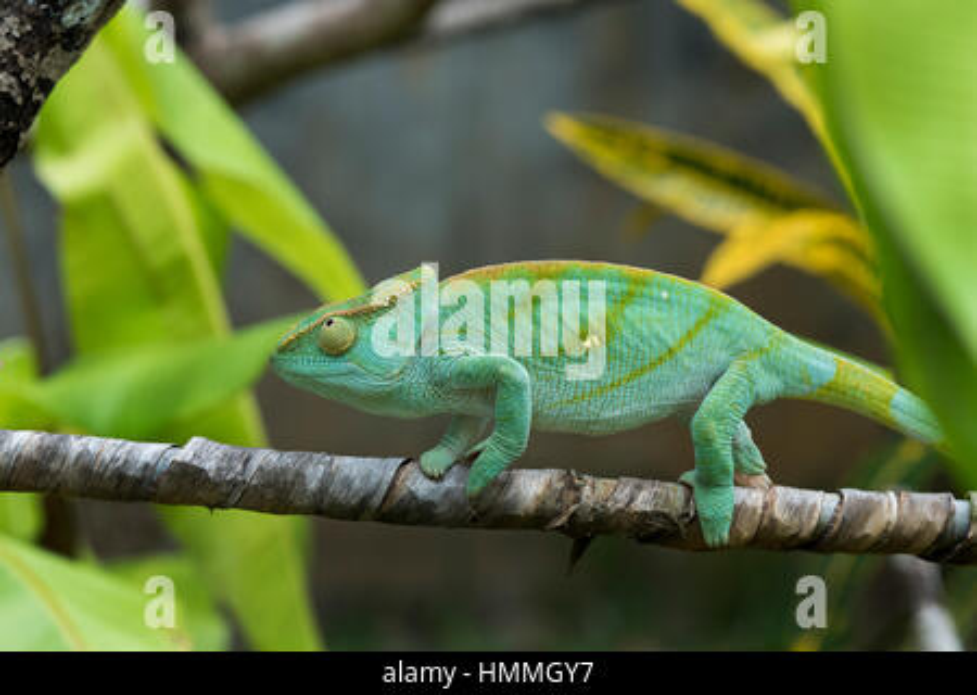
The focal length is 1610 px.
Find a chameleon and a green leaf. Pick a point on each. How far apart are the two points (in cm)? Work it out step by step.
Chameleon: pixel (578, 365), depth ~ 61.0 cm
Green leaf: pixel (235, 168), depth ~ 88.5 cm
Gap across the image ~ 20.3 cm
Depth gap = 88.5 - 61.0 = 27.5 cm
Distance = sqrt(gap across the image**2 + depth gap**2) = sqrt(20.3**2 + 27.5**2) = 34.2 cm
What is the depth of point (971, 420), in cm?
39.8
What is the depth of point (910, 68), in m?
0.390
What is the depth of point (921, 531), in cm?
62.5
